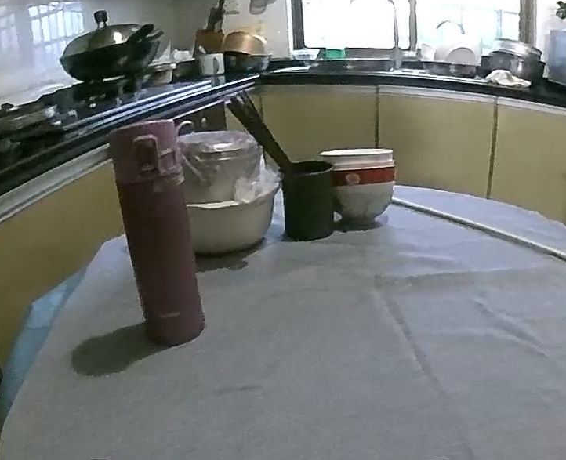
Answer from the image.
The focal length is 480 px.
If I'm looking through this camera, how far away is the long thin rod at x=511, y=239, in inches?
It's 27.7 in away.

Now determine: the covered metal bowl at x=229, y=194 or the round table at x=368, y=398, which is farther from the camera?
Farther: the covered metal bowl

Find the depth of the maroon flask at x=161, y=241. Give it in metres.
That's 0.444 m.

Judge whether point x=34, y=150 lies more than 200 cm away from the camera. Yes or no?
no

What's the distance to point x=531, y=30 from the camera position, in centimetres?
194.9 cm.

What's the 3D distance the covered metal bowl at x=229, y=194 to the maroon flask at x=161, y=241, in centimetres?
That's roughly 20.5 cm.

